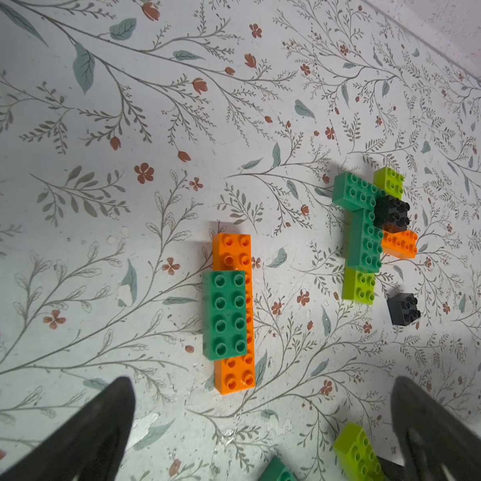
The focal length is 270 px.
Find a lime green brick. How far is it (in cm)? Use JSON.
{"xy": [353, 448], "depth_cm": 27.5}
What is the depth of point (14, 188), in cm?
19.2
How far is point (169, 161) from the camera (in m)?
0.246
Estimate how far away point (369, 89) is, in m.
0.407
